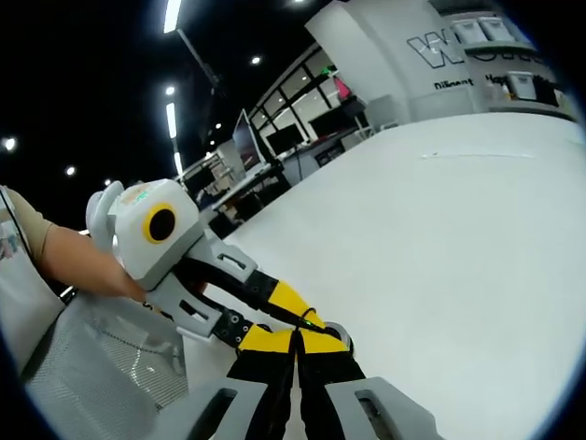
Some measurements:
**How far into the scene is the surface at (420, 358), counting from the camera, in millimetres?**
~86 millimetres

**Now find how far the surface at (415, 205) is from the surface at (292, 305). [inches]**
~8.4 inches

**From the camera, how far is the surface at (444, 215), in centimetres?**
~18.6 centimetres

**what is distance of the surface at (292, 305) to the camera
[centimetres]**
~13.5 centimetres

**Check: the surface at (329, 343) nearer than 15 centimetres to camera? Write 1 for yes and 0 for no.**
1

